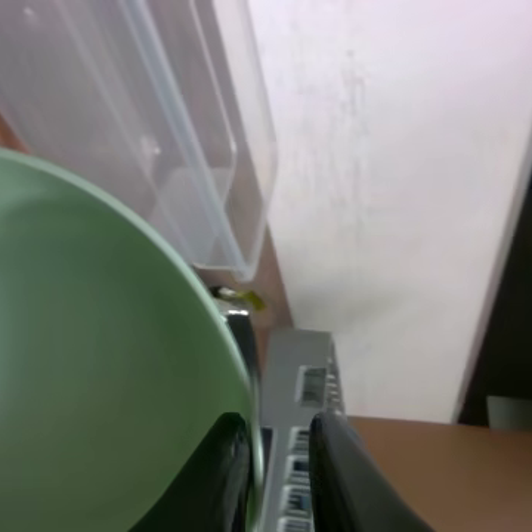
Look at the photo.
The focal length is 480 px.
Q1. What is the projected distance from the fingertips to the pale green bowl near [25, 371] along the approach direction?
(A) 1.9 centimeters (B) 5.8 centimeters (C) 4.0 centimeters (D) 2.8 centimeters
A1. (C)

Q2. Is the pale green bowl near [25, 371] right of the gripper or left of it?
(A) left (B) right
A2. (A)

